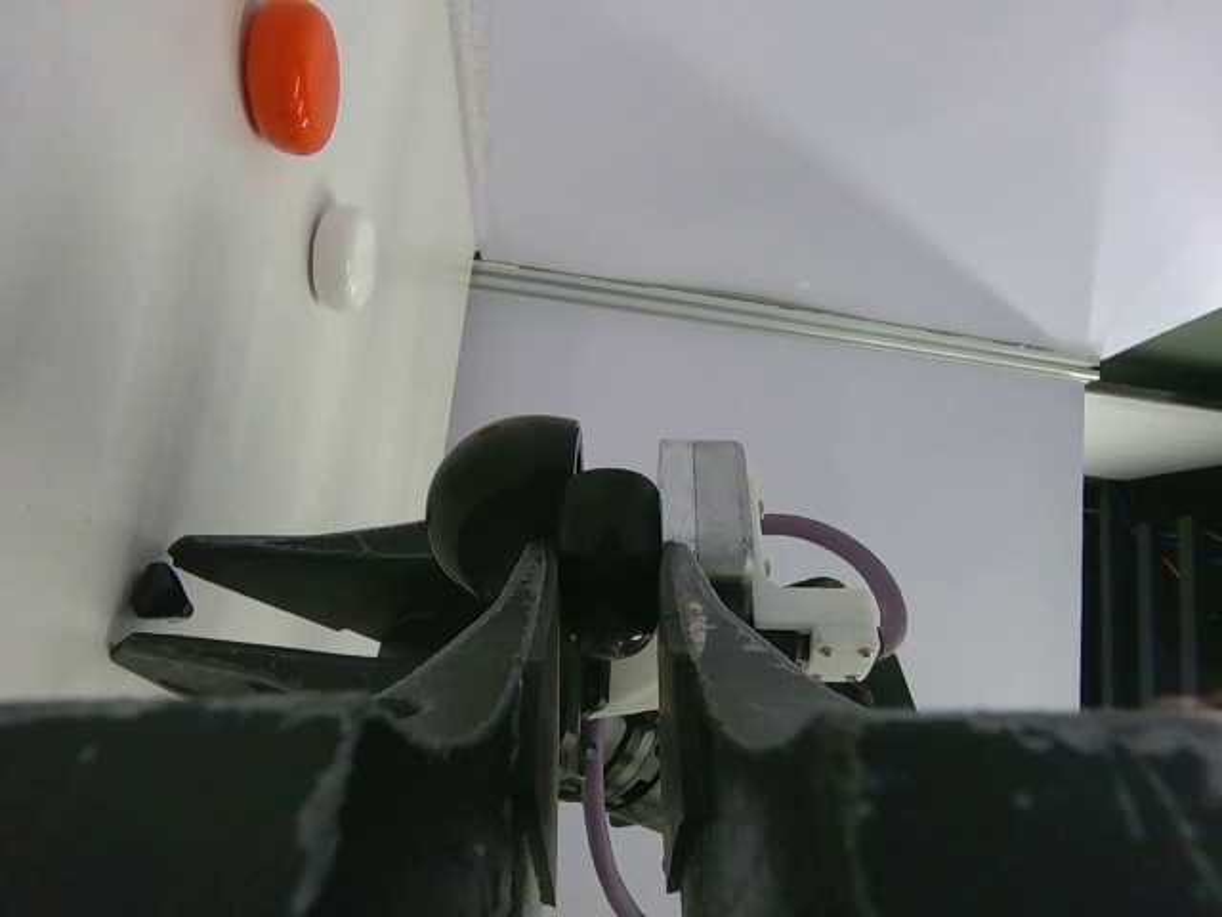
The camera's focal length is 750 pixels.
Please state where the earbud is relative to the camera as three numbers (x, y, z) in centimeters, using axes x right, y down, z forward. -13.2, 3.7, 20.8
